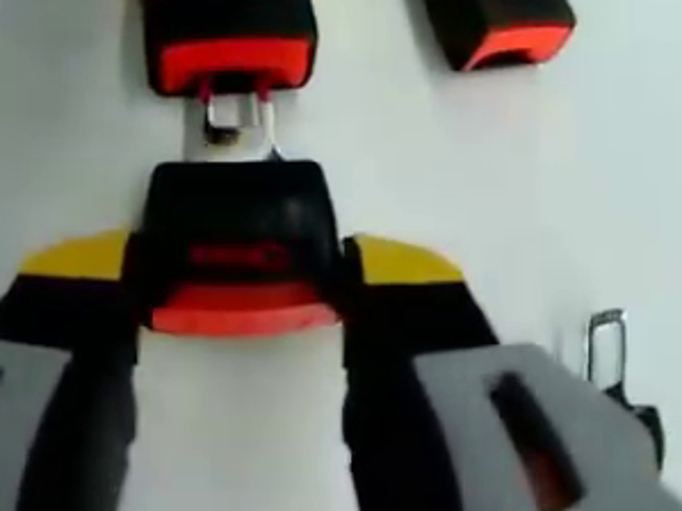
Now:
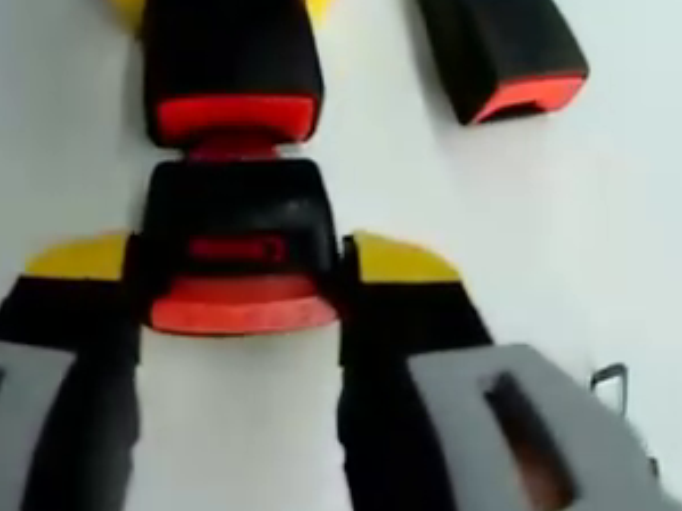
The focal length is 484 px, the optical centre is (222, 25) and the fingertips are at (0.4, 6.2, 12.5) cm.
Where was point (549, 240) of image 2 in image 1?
[540, 185]
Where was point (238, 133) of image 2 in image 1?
[236, 77]
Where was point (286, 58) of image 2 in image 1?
[280, 6]
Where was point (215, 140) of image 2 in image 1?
[215, 86]
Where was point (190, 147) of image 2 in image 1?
[190, 94]
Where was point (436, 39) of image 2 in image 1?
out of view
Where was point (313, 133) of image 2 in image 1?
[309, 78]
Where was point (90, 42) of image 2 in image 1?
[87, 5]
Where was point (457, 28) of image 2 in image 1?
out of view
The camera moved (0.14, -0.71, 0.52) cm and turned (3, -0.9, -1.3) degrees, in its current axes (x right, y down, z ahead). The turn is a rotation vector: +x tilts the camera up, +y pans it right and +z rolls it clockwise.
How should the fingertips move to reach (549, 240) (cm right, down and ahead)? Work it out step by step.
Match in image 1: (540, 185)
Lens distortion: too large to triangulate
Estimated depth ~ 12.8 cm
Right of the camera ~ 11.4 cm
Down from the camera ~ 7.5 cm
Offset = (right, down, depth) - fingertips = (11.4, 7.5, 12.8) - (0.4, 6.2, 12.5) = (11.0, 1.3, 0.3) cm
Between the fingers? no
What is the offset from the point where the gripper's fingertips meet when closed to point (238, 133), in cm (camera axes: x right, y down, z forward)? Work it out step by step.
Match in image 1: (236, 77)
Lens distortion: small
Without the rotation = (236, 77) rotated by (-3, 0.9, 1.3) degrees = (242, 103)
Shift in y = 103 - 133 = -30 px
Pixels from centre = 103 - 25 = 78 px
Depth = (focal length * move down - pixels from centre * move ahead) / shift = (484 * (-0.71) - 78 * 0.52) / (-30) = (-343.64 - 40.56) / (-30) = -384.2 / (-30) = 12.8 cm
Right of the camera = (x - centre x) * depth / focal length = (238 - 222) * 12.8 / 484 = 0.4 cm
Down from the camera = (y - centre y) * depth / focal length = (133 - 25) * 12.8 / 484 = 2.9 cm
Offset = (right, down, depth) - fingertips = (0.4, 2.9, 12.8) - (0.4, 6.2, 12.5) = (0.0, -3.3, 0.3) cm
Between the fingers? no
